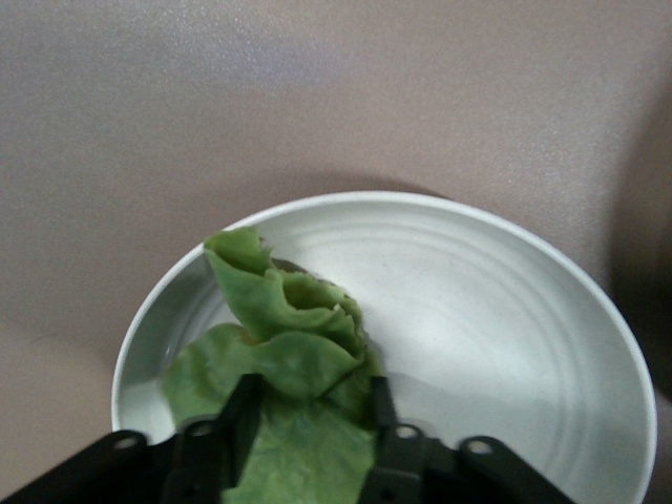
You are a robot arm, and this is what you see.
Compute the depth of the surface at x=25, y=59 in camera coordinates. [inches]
about 5.6 inches
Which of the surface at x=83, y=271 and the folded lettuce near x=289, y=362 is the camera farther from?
the surface at x=83, y=271
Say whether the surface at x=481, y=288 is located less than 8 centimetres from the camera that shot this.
nope
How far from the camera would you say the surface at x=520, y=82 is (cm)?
about 13.2 centimetres
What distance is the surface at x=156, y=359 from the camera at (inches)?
about 6.2 inches
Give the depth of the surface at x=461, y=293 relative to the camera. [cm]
about 14.6 centimetres
